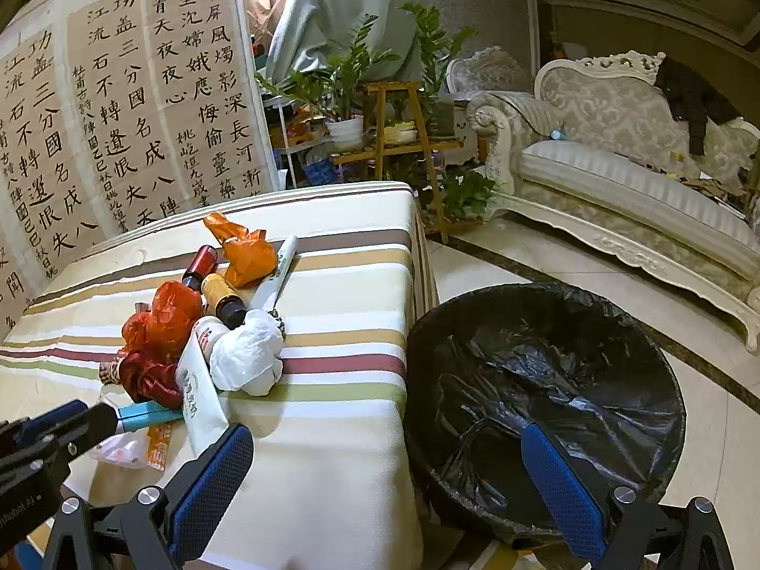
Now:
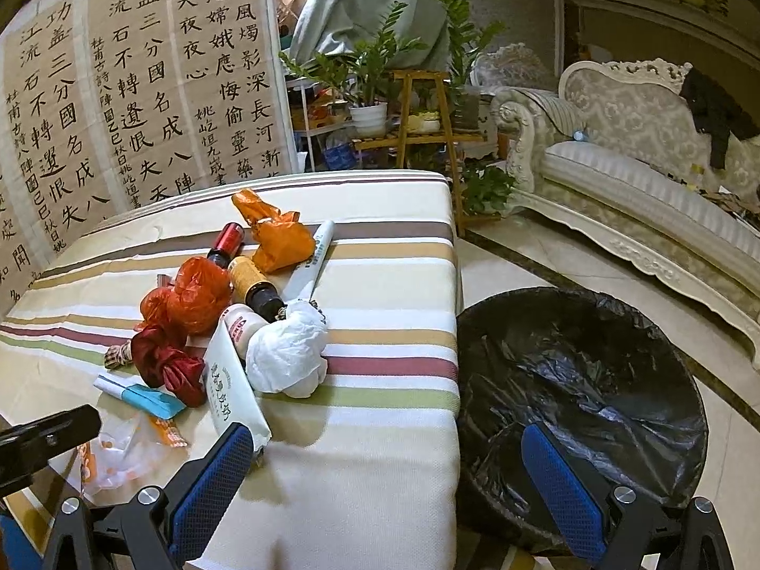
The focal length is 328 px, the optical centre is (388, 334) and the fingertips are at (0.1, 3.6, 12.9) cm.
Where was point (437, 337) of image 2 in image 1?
[384, 335]
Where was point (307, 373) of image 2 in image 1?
[260, 371]
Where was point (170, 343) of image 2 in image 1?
[149, 359]
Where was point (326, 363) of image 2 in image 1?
[281, 364]
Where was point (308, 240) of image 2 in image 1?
[271, 255]
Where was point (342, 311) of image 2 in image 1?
[301, 318]
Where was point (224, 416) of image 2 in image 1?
[192, 414]
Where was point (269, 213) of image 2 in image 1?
[237, 233]
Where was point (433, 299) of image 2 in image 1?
[383, 301]
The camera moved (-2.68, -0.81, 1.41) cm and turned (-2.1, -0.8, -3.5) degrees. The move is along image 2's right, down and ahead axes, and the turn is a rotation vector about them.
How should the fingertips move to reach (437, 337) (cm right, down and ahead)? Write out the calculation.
In image 1: (384, 335)
Lens distortion: small
Without the rotation = (384, 335) rotated by (2.1, 0.8, 3.5) degrees = (389, 323)
Disparity in x = 389 - 437 = -48 px
Pixels from centre = 389 - 388 = 1 px
Depth = (focal length × move right - pixels from centre × move ahead) / disparity = (328 × (-2.68) - 1 × 1.41) / (-48) = (-879.04 - 1.41) / (-48) = -880.45 / (-48) = 18.3 cm
Right of the camera = (x - centre x) × depth / focal length = (437 - 388) × 18.3 / 328 = 2.7 cm
Down from the camera = (y - centre y) × depth / focal length = (337 - 334) × 18.3 / 328 = 0.2 cm
Offset = (right, down, depth) - fingertips = (2.7, 0.2, 18.3) - (0.1, 3.6, 12.9) = (2.6, -3.4, 5.4) cm
Between the fingers? no
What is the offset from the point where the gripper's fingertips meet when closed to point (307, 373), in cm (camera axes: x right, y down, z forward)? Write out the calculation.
In image 1: (260, 371)
Lens distortion: too large to triangulate
Depth ≈ 14.5 cm
Right of the camera = (x - centre x) × depth / focal length = (307 - 388) × 14.5 / 328 = -3.6 cm
Down from the camera = (y - centre y) × depth / focal length = (373 - 334) × 14.5 / 328 = 1.7 cm
Offset = (right, down, depth) - fingertips = (-3.6, 1.7, 14.5) - (0.1, 3.6, 12.9) = (-3.7, -1.9, 1.6) cm
Between the fingers? no
